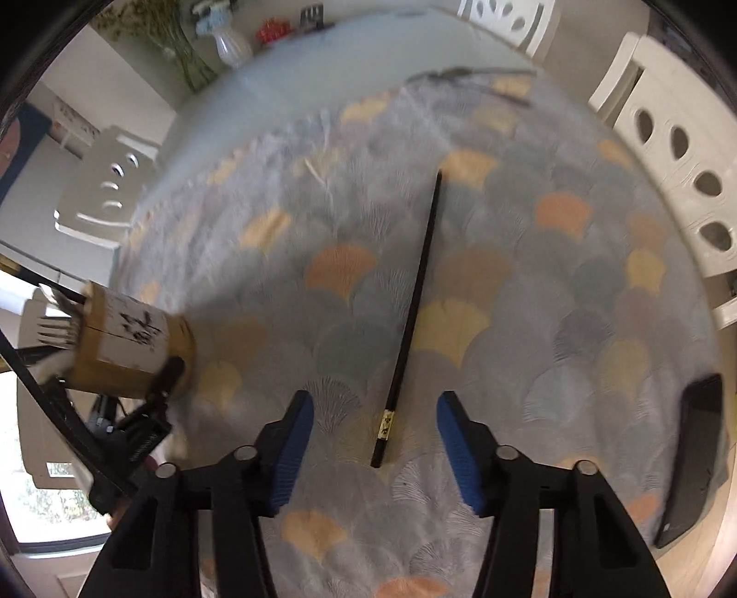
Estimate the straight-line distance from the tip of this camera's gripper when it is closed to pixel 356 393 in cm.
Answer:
6.6

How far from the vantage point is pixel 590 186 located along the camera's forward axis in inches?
7.19

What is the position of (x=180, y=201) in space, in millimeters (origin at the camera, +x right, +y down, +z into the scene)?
(-269, -177, 308)

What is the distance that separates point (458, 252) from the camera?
0.201 meters

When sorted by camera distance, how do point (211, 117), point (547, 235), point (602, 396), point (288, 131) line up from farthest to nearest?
point (211, 117) → point (288, 131) → point (547, 235) → point (602, 396)

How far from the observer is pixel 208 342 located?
23.6 centimetres

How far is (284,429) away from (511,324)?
160mm

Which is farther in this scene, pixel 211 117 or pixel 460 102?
pixel 211 117

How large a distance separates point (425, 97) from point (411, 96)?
1.7 centimetres

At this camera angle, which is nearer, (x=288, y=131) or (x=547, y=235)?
(x=547, y=235)

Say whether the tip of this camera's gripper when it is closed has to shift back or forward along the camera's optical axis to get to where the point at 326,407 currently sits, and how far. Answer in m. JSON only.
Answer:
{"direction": "forward", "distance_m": 0.067}

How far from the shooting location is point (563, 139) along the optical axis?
19.9 cm

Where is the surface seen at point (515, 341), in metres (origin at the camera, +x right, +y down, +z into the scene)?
(0.100, 0.011, 0.176)

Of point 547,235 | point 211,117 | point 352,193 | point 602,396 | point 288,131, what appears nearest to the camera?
point 602,396

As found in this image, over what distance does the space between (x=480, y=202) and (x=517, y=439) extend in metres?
0.184

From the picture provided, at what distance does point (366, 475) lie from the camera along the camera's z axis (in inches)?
6.98

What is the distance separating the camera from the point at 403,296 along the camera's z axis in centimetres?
20.3

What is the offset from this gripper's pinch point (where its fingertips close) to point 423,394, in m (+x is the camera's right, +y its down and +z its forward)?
(0.035, 0.010, 0.054)

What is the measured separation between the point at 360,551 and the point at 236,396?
0.162 m

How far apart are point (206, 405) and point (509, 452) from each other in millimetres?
246

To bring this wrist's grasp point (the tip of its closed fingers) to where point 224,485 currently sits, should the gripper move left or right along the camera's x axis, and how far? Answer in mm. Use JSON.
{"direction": "left", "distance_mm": 40}

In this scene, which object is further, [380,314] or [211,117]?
[211,117]

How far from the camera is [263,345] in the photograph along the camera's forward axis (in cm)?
22.0

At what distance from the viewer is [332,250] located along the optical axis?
0.739ft

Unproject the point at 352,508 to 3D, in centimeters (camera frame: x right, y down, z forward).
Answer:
(-1.3, 13.2, 17.3)

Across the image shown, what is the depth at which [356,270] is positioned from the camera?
0.216 metres

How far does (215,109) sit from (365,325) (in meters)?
0.598
